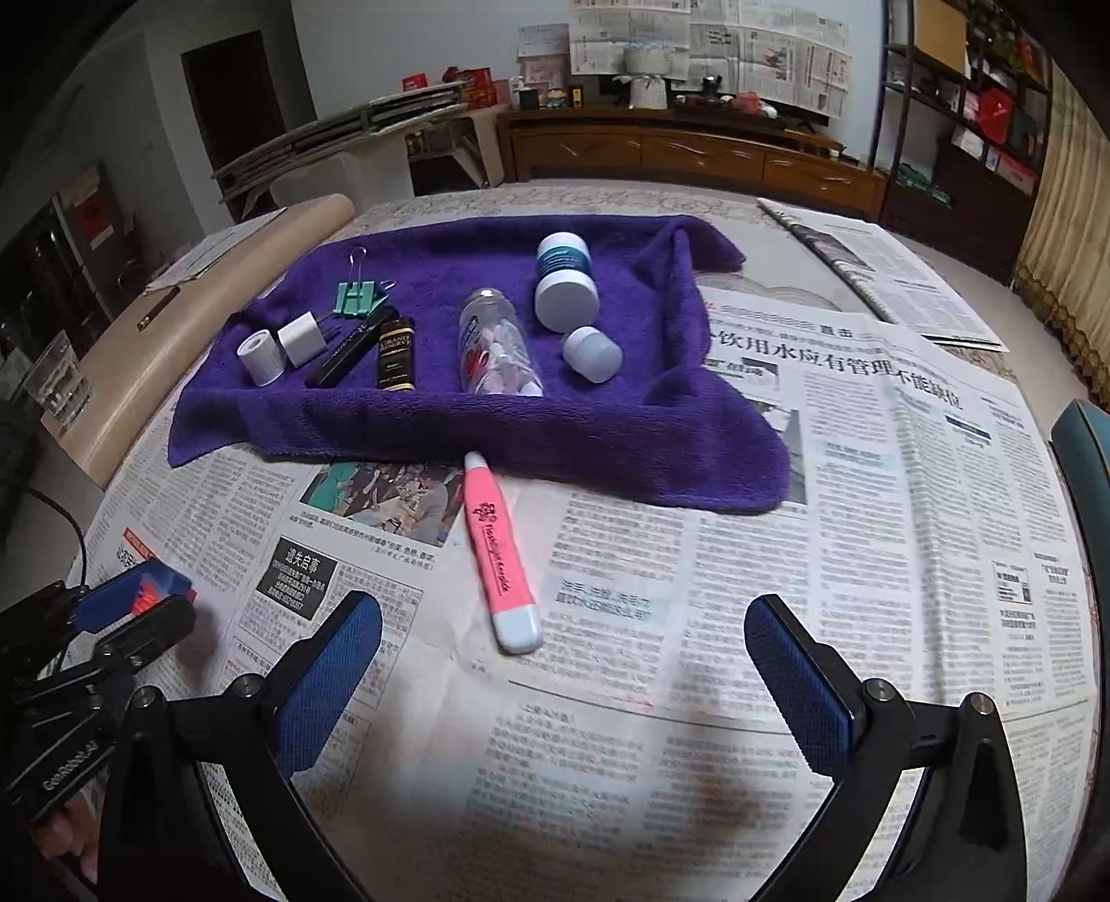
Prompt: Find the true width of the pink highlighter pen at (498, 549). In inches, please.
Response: 0.6

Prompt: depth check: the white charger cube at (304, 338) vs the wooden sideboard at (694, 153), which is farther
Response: wooden sideboard

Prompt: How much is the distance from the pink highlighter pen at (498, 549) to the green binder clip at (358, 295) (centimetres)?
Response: 23.7

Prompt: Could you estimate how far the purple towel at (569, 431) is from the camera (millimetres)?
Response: 161

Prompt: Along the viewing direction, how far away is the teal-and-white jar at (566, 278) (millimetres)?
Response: 213

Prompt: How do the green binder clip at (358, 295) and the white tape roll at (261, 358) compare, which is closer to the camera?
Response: white tape roll

